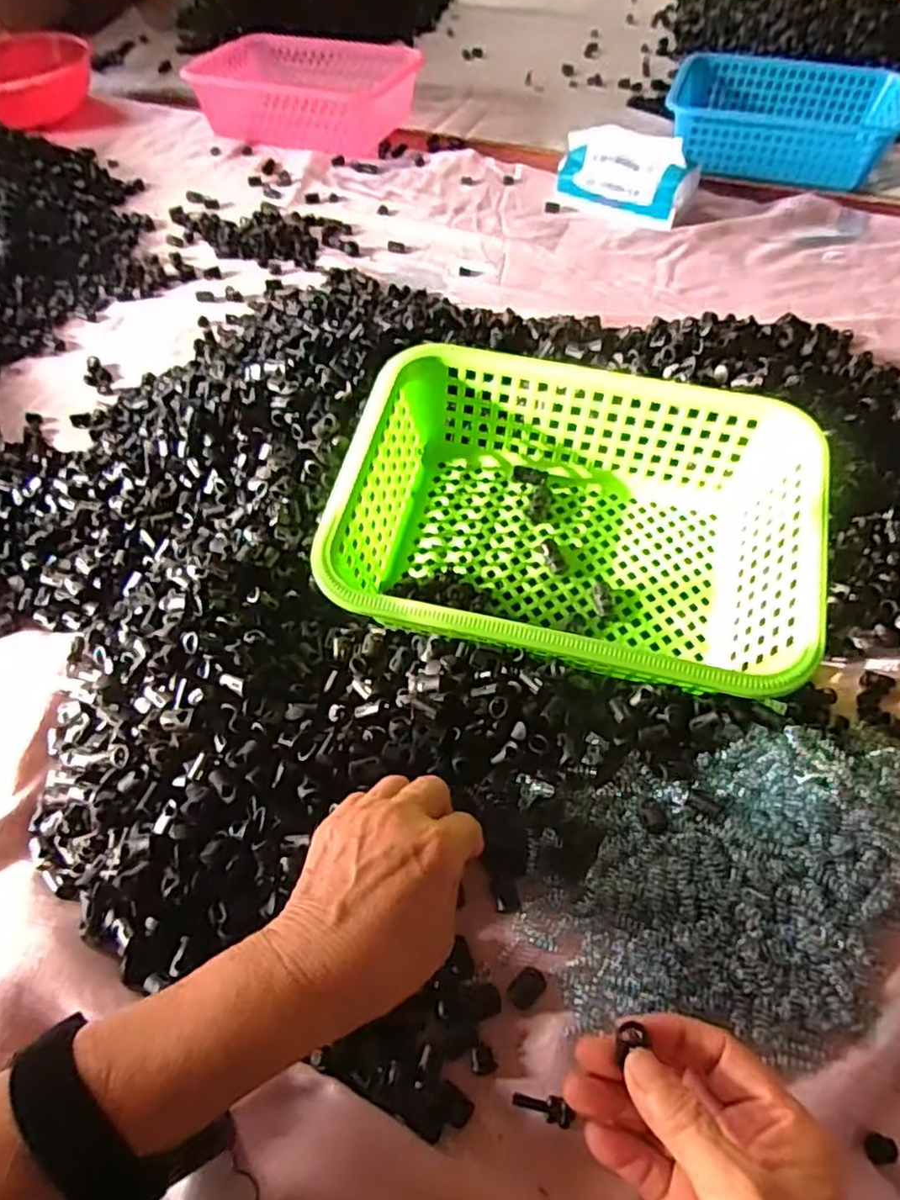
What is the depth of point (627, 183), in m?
0.793
